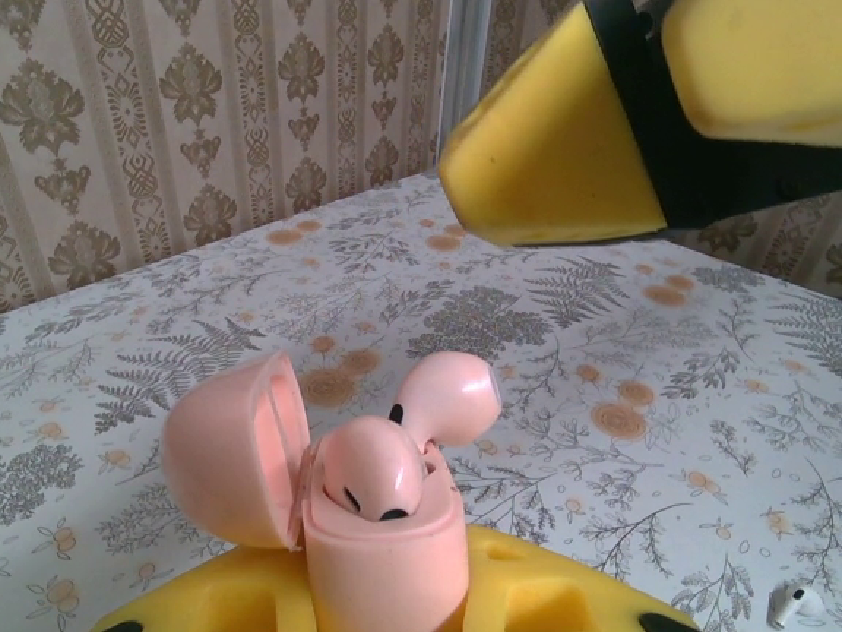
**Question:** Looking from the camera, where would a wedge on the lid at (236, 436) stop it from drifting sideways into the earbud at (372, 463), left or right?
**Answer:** right

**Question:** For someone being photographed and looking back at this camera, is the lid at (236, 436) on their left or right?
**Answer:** right

